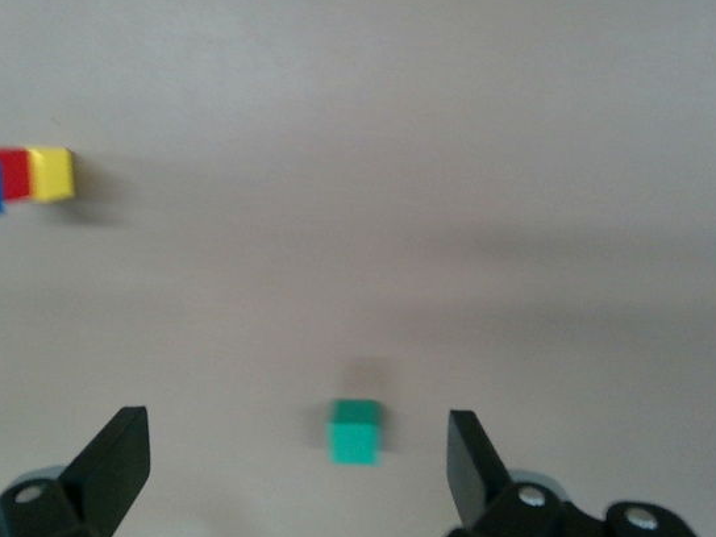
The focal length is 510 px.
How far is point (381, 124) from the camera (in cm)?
49.7
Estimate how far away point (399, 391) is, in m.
0.546
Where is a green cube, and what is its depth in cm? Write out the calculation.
Pixel: (354, 432)
Endpoints: (356, 399), (356, 463)
Size in the image = 463 - 399 = 64 px
Actual size: about 6.3 cm
Depth = focal length * actual size / size in the image = 510 * 6.3 / 64 = 50.2 cm
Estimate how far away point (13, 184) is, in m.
0.472
